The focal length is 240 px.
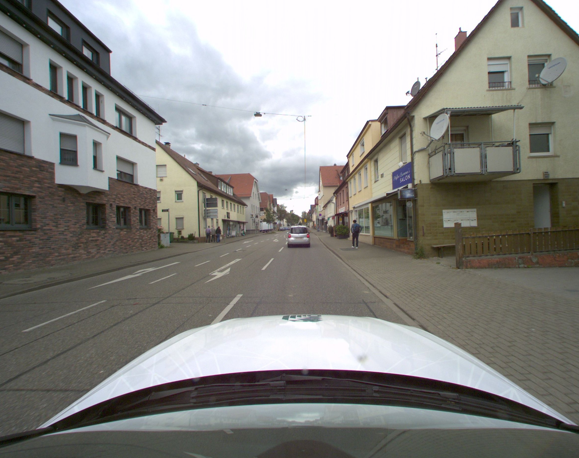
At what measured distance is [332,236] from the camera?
29830 mm

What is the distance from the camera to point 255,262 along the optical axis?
33.3 feet

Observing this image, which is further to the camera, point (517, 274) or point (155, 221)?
point (155, 221)

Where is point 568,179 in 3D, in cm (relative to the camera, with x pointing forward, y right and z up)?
(909, 1113, 197)

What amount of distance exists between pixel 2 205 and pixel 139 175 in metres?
7.47

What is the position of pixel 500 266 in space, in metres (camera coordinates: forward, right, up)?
(7.10, 6.45, -1.14)

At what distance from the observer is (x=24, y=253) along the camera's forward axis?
30.0 feet

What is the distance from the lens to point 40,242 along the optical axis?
9726 mm

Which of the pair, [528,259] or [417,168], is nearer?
[528,259]

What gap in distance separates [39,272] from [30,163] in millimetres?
4073

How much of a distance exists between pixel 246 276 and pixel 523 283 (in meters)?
6.89

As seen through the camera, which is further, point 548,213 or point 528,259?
point 548,213

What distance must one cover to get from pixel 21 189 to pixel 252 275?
9.19 metres

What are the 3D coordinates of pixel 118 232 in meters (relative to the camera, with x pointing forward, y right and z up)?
(13.74, -9.51, -0.18)

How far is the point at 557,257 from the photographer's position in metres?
7.02

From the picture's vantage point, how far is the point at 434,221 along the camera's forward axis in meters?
9.36

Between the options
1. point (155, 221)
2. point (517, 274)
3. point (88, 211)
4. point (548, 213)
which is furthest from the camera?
point (155, 221)

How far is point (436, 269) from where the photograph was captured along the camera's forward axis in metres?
7.31

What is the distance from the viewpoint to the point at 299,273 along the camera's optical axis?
765 cm

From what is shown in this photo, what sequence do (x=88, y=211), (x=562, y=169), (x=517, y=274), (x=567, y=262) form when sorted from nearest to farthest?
(x=517, y=274) < (x=567, y=262) < (x=562, y=169) < (x=88, y=211)

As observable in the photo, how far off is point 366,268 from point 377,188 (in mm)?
7884

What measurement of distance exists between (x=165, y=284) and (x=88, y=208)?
350 inches

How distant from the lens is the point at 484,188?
364 inches
